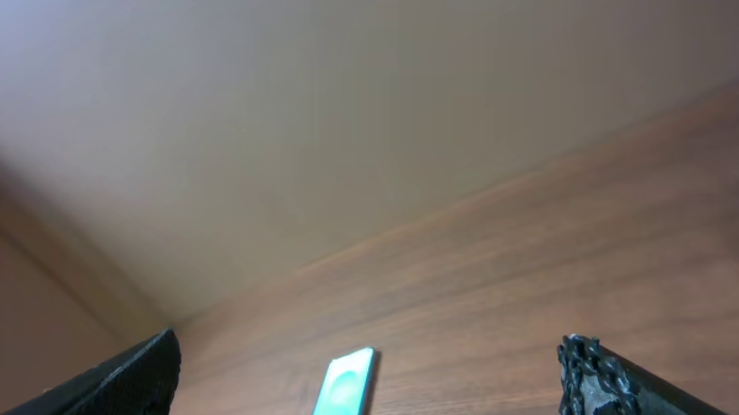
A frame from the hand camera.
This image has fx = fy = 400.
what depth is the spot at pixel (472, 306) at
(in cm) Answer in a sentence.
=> Looking through the camera, the spot at pixel (472, 306) is about 43.3 cm away.
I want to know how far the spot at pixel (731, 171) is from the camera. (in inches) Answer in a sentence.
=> Relative to the camera, the spot at pixel (731, 171) sits at a depth of 14.7 in.
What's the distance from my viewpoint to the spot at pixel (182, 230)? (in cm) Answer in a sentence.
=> Along the camera's viewing axis, the spot at pixel (182, 230) is 85.7 cm out.
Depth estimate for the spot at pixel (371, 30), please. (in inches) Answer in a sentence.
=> In camera coordinates, the spot at pixel (371, 30) has a depth of 22.1 in.
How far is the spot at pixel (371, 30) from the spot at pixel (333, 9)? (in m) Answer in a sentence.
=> The direct distance between the spot at pixel (371, 30) and the spot at pixel (333, 9) works out to 0.061 m.
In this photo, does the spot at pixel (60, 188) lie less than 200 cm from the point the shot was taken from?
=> yep
